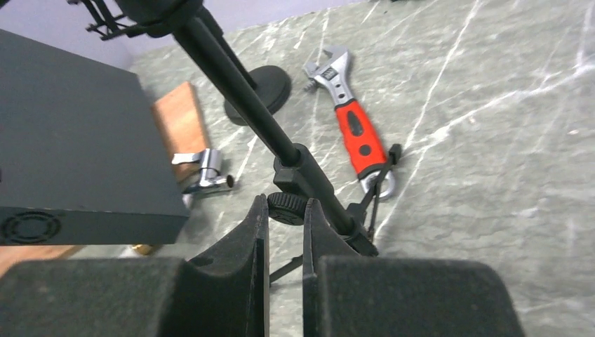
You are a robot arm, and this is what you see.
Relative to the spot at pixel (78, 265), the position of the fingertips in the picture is higher.
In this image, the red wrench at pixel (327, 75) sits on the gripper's right.
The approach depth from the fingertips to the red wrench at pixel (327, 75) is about 272 millimetres.
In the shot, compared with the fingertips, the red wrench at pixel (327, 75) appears higher.
